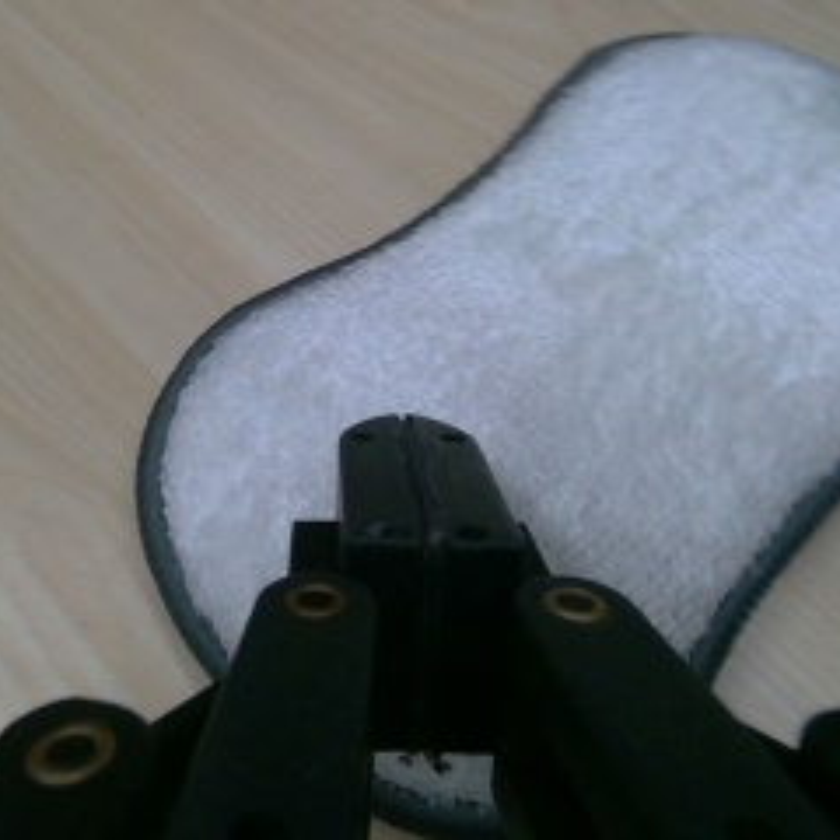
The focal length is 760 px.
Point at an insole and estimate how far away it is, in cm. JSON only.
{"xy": [719, 292], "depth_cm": 14.3}
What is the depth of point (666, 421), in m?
0.135
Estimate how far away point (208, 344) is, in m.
0.149
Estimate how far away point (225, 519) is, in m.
0.114
